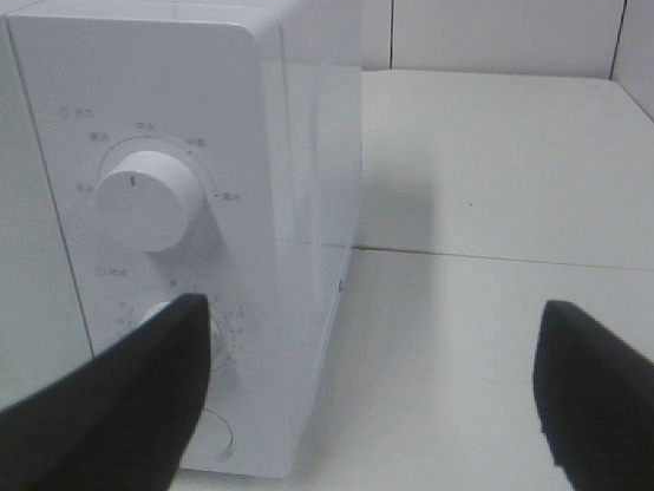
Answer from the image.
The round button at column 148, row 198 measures 0.040 m across.
